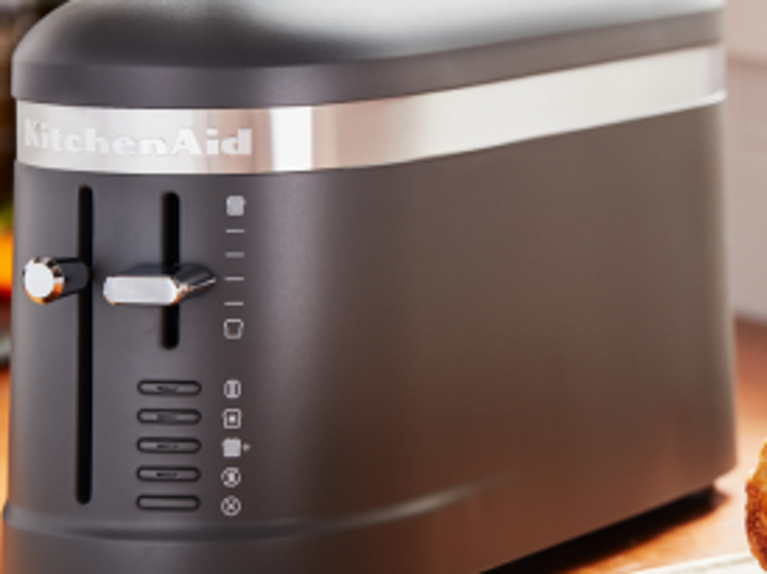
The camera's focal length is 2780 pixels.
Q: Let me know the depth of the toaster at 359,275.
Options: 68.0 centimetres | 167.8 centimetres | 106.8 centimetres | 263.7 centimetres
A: 106.8 centimetres
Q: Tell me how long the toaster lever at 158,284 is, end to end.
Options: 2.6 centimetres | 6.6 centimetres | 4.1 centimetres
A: 4.1 centimetres
